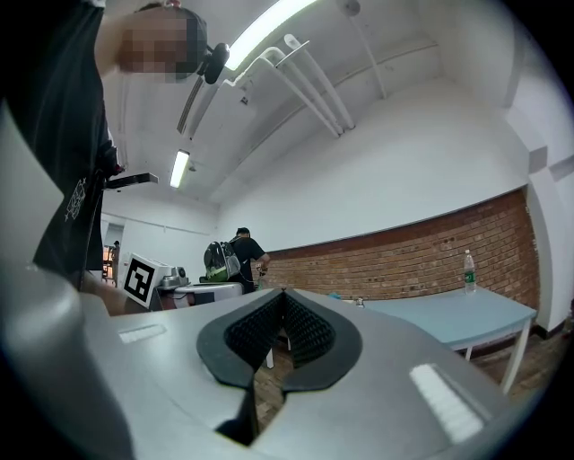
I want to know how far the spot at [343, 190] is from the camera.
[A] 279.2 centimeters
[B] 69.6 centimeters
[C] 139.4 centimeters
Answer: C
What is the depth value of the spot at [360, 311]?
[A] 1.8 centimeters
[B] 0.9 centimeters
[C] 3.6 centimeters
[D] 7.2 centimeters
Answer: D
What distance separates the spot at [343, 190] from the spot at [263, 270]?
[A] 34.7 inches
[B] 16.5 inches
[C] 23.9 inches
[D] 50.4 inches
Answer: D
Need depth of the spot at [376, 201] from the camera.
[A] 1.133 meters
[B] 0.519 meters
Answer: A
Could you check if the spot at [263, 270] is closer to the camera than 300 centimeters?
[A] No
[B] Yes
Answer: B
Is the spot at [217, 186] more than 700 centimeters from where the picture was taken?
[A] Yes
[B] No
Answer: B
